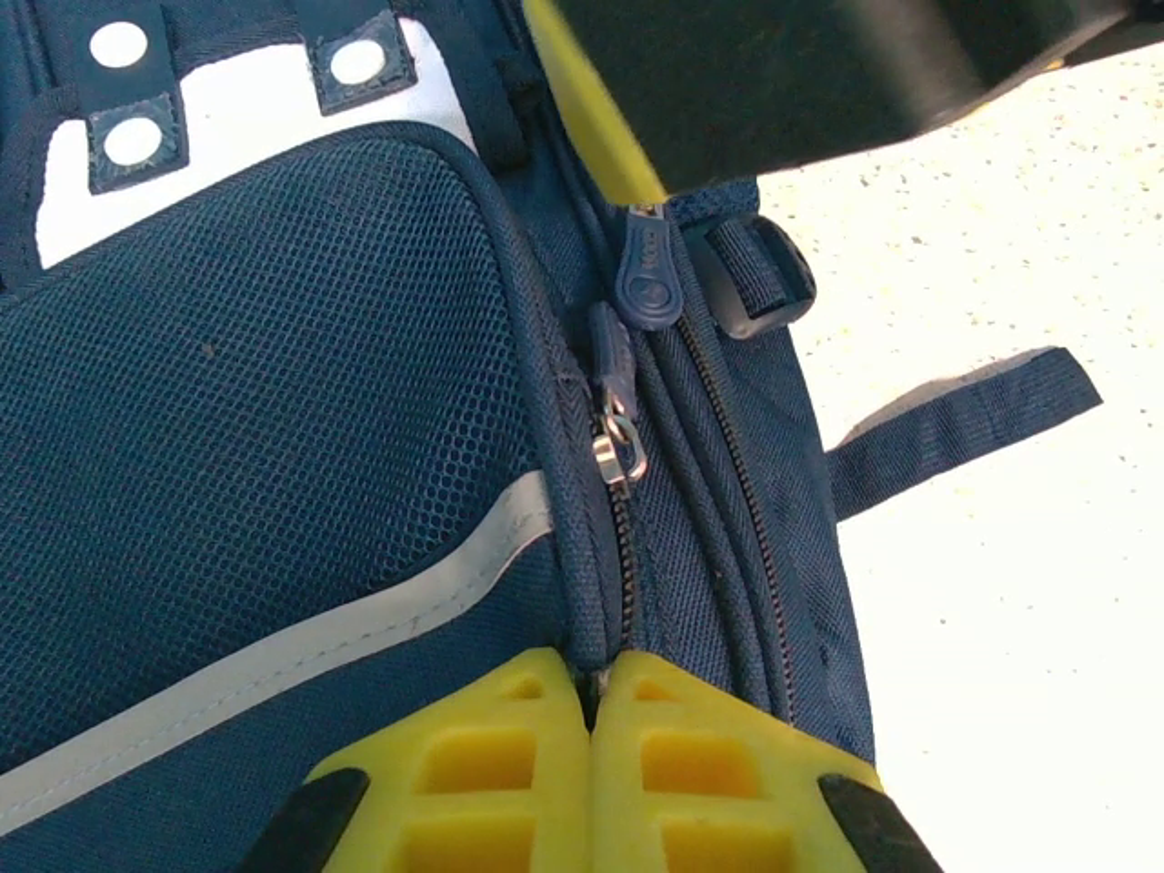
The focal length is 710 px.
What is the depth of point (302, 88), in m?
0.17
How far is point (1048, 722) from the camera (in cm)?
21.8
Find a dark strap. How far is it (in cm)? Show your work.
Pixel: (1015, 404)
Edge pixels: (942, 397), (969, 458)
Size in pixels = √((969 − 942)² + (458 − 397)²) = 67 px
True size ≈ 2.3 cm
Depth = focal length × true size / size in pixels = 710 × 2.3 / 67 = 24.4 cm
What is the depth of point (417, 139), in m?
0.14
